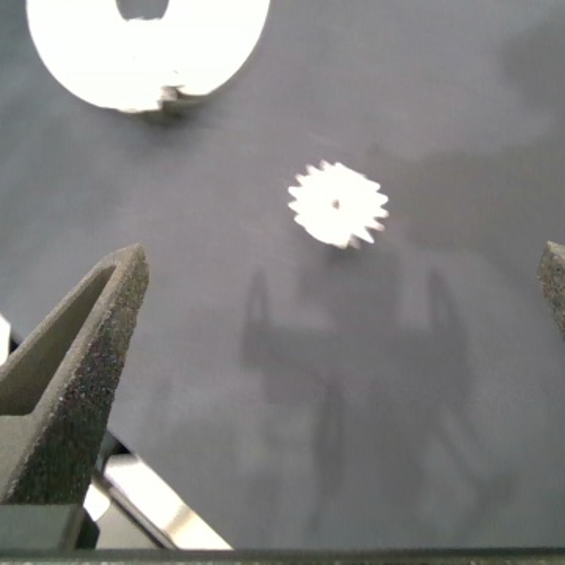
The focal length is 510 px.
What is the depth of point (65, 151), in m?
0.32
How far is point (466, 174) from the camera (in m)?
0.29
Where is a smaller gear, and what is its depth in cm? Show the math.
Pixel: (339, 201)
Opposite edges: (320, 241), (354, 172)
Size in pixels = √((354 - 320)² + (241 - 172)²) = 77 px
Real size ≈ 4.1 cm
Depth = focal length × real size / size in pixels = 510 × 4.1 / 77 = 27.2 cm
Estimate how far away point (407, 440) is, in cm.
30.2
